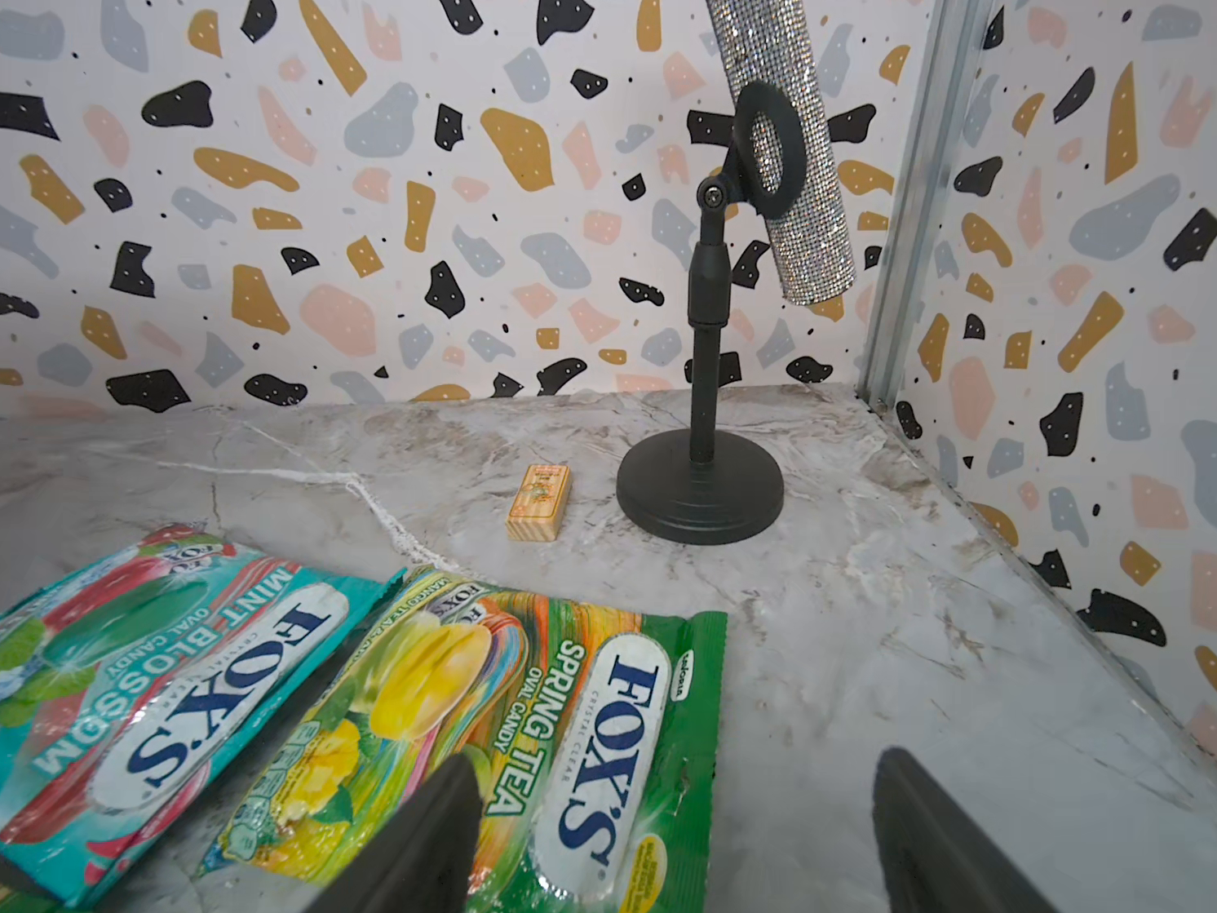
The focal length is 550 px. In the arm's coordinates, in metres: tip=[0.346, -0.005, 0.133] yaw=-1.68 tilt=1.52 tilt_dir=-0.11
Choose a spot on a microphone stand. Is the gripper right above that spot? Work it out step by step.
Microphone stand: at (699, 490)
Where the gripper would land: below the image
Gap right in the image: about 0.019 m
Gap up in the image: about 0.239 m
Image right, in the arm's axes = (cos(yaw), sin(yaw)) = (cos(-1.68), sin(-1.68)) = (-0.109, -0.994)
Image up, in the arm's axes = (-sin(yaw), cos(yaw)) = (0.994, -0.109)
Move = gap right * image right + gap up * image up = 0.019 * (-0.109, -0.994) + 0.239 * (0.994, -0.109) = (0.235, -0.045) m
New position = tip + move = (0.346, -0.005) + (0.235, -0.045) = (0.581, -0.050) m
Distance to move = sqrt(0.235^2 + (-0.045)^2) = 0.239 m
Lined up (within 0.02 m)? 0.239 >= 0.02, so no
